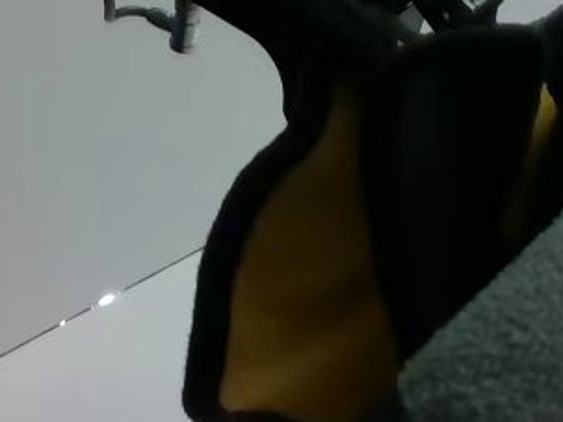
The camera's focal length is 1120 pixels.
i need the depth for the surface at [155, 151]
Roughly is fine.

Around 84 centimetres.

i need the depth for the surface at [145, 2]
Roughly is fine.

Around 78 centimetres.

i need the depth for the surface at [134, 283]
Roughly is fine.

Around 87 centimetres.

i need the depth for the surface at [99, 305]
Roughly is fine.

Around 86 centimetres.

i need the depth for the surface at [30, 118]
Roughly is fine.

Around 77 centimetres.

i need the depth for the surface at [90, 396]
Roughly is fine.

Around 78 centimetres.

